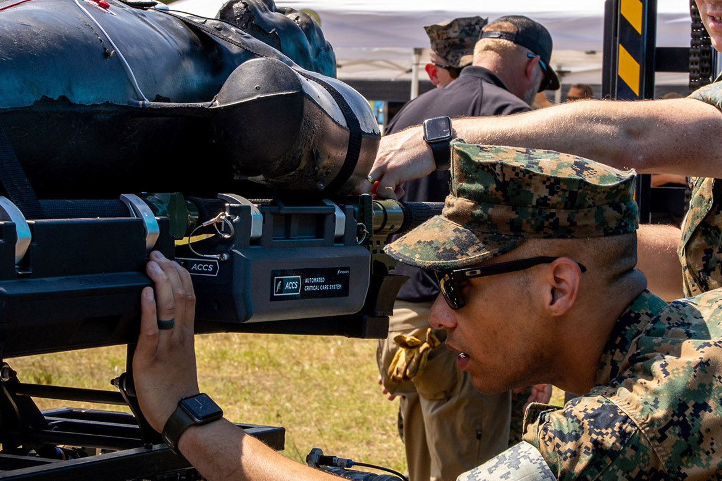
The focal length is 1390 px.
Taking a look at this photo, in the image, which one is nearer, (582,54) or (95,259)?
(95,259)

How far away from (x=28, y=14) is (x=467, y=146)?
1042 millimetres

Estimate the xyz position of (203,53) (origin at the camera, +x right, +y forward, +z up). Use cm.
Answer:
(-36, 322, 43)

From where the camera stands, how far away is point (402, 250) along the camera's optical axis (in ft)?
8.06

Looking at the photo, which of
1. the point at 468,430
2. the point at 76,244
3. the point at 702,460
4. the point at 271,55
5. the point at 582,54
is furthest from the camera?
the point at 582,54

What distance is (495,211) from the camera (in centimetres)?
237

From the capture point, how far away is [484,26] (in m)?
7.42

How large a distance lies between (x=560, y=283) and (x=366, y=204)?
1047mm

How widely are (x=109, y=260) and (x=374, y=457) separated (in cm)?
531

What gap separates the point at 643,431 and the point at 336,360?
920 cm

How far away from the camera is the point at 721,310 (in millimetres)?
2389

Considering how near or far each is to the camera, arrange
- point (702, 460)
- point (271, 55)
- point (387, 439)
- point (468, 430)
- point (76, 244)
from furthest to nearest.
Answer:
point (387, 439) > point (468, 430) > point (271, 55) > point (76, 244) > point (702, 460)

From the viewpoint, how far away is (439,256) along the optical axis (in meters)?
2.39

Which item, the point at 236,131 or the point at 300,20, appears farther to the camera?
the point at 300,20

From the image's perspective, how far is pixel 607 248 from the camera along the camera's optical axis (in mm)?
2394

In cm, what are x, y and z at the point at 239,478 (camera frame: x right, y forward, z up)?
(-22, 247, -42)

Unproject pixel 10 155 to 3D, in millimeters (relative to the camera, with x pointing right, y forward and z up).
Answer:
(-658, 2638, 159)

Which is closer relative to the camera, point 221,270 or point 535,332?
point 535,332

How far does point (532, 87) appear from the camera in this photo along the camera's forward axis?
21.8ft

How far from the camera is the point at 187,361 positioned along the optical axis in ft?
8.98

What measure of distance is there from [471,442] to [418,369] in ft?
1.60

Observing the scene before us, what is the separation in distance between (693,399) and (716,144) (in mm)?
1329

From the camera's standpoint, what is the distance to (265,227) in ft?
9.85
